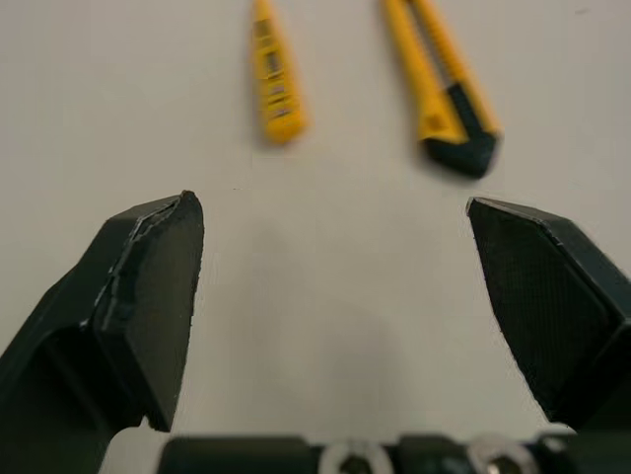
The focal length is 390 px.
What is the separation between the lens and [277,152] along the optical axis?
0.170 m

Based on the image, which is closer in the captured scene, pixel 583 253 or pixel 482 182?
pixel 583 253

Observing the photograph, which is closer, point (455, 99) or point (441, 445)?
point (441, 445)

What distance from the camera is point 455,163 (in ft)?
0.538

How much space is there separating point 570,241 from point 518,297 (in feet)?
0.053

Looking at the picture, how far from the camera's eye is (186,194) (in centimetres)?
9.1

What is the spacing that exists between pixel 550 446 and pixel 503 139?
15.5 centimetres

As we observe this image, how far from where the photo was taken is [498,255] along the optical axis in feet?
0.279

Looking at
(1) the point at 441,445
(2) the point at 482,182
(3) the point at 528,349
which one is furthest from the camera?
(2) the point at 482,182

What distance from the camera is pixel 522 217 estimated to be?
75mm

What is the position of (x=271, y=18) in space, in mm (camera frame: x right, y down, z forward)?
(-25, -124, 220)

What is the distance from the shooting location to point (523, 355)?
7.6 centimetres

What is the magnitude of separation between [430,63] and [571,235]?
0.161 meters

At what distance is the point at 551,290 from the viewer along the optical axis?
0.066m

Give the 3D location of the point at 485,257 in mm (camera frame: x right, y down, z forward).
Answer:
(40, 5, 92)

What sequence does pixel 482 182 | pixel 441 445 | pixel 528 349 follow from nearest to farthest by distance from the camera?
pixel 441 445, pixel 528 349, pixel 482 182

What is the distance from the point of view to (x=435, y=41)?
8.16 inches

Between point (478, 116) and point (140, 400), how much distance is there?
0.173 m

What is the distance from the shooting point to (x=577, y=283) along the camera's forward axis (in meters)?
0.060

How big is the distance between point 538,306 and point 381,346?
5.5 centimetres

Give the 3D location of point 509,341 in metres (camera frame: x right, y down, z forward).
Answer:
(0.040, 0.022, 0.080)

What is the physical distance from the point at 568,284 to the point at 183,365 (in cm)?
7.2

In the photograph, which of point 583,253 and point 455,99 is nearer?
point 583,253
